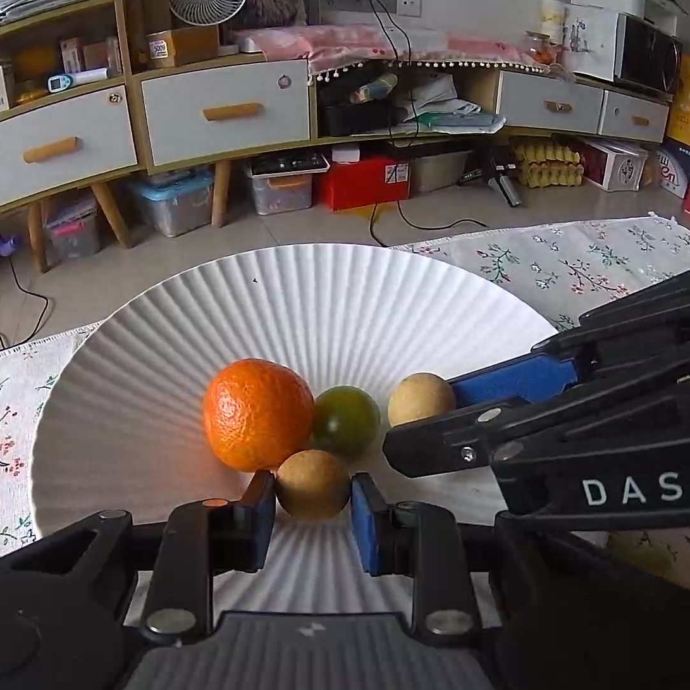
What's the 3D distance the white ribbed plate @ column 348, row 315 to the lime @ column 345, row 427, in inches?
2.7
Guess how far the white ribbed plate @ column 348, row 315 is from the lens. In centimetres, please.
21.7
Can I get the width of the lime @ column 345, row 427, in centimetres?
2.4
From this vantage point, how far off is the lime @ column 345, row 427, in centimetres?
16.5
